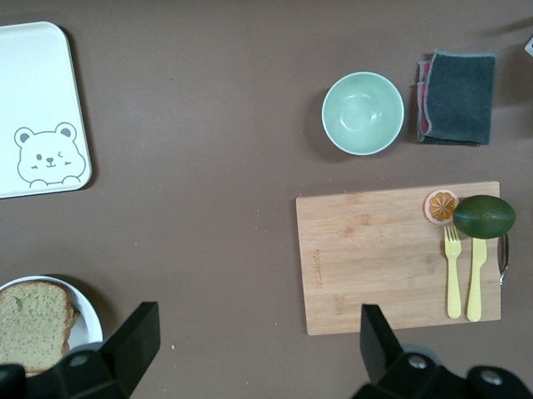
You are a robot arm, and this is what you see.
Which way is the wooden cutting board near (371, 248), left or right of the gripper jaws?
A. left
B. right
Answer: B
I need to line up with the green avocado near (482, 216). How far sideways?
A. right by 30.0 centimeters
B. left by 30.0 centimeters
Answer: A
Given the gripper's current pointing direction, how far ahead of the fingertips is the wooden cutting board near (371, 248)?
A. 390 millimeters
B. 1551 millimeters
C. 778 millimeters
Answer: A
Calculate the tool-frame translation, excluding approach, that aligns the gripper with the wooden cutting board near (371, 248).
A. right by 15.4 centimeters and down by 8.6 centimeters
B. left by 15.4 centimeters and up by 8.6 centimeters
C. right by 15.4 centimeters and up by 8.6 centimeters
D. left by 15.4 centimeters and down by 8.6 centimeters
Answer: A
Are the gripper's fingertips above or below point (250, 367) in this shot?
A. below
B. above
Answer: B
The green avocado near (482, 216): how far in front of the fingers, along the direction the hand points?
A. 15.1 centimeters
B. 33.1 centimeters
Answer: B
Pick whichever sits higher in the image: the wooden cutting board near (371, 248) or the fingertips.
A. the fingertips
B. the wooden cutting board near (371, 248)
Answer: B
